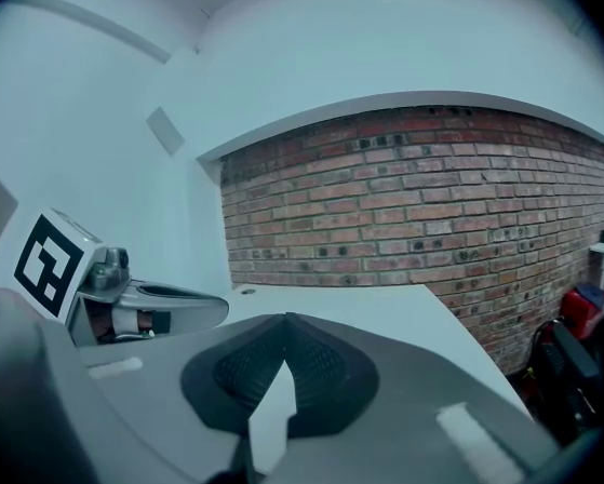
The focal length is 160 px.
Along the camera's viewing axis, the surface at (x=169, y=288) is 15.2 cm out.
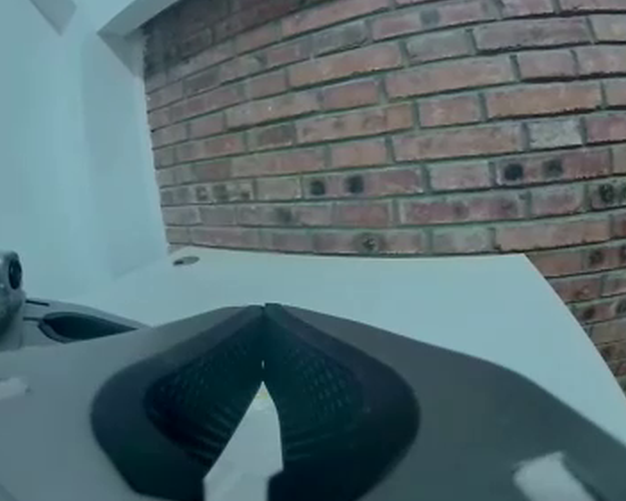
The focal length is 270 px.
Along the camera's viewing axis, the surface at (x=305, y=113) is 50.3 cm out.
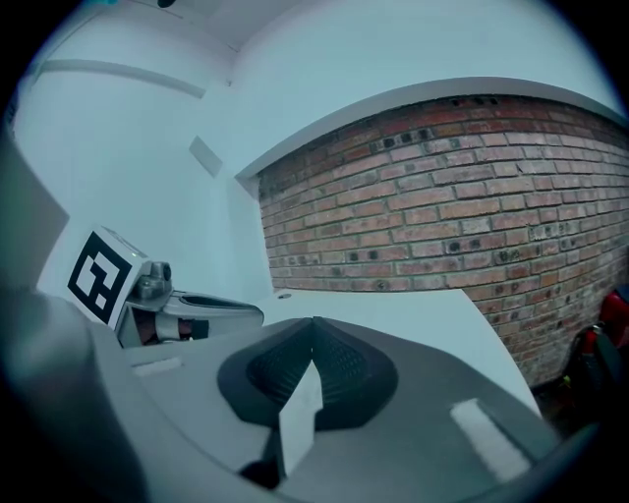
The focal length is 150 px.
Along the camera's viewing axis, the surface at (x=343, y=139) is 54.3 cm out.
